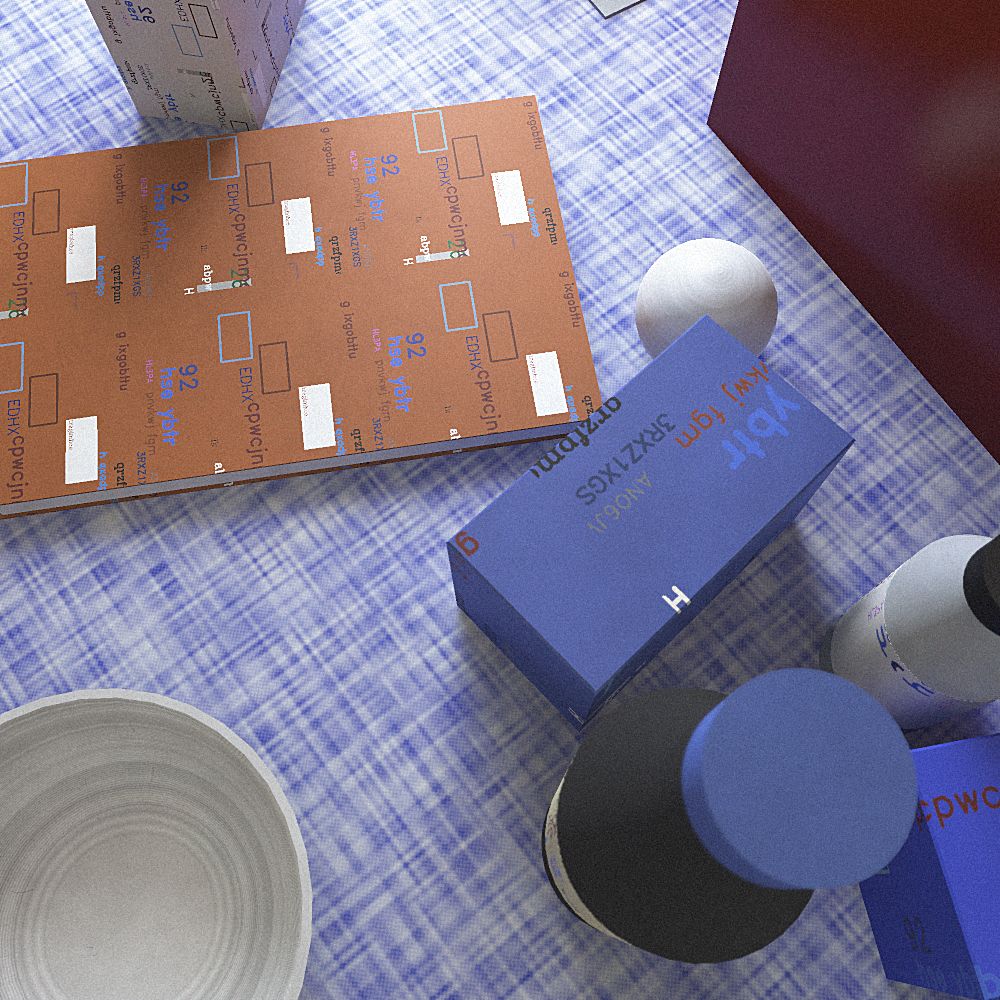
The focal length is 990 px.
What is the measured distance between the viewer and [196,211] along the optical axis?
0.438 meters

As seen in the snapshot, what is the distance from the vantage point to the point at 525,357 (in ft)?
1.346

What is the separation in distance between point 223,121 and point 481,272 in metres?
0.154

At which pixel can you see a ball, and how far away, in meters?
[708,290], 0.374 meters

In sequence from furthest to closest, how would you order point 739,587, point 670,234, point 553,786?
point 670,234, point 739,587, point 553,786

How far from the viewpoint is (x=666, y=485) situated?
12.67 inches

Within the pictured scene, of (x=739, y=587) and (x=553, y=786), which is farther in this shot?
(x=739, y=587)

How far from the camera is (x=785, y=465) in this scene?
1.064 ft

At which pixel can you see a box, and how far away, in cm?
(641, 517), 31.8 cm

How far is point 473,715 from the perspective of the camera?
37.1 centimetres

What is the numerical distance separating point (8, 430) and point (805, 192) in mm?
349

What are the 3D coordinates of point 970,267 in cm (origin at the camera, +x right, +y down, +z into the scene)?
(17.4, -8.6, 36.6)

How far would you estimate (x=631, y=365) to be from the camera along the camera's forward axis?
425mm

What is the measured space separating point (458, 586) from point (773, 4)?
0.851ft

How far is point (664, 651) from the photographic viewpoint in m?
0.379

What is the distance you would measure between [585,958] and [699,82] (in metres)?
0.393

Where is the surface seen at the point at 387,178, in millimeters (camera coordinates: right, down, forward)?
(-50, -144, 444)

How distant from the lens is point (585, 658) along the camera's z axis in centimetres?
30.1

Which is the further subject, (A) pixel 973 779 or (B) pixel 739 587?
(B) pixel 739 587
